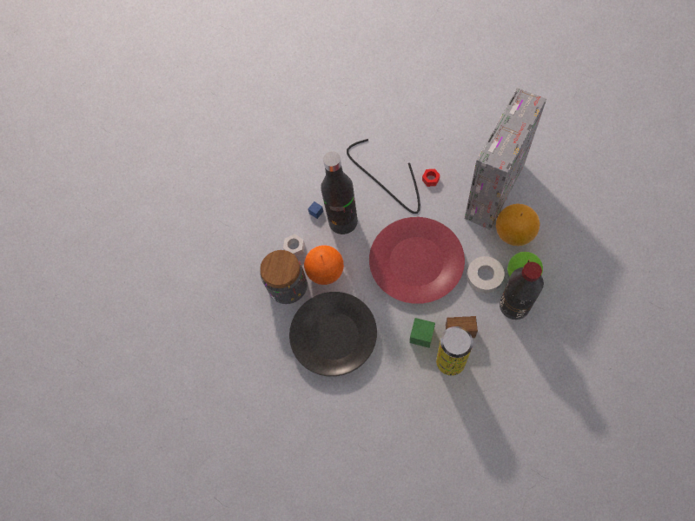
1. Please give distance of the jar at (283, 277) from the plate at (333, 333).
14.7 centimeters
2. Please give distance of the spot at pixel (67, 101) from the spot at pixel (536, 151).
108.4 centimeters
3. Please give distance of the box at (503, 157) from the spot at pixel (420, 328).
33.5 centimeters
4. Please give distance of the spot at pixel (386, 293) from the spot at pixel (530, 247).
30.0 centimeters
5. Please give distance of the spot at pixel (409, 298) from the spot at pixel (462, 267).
12.1 centimeters
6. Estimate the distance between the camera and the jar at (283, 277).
About 110.9 centimeters.
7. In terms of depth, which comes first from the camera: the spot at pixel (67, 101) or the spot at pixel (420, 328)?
The spot at pixel (420, 328).
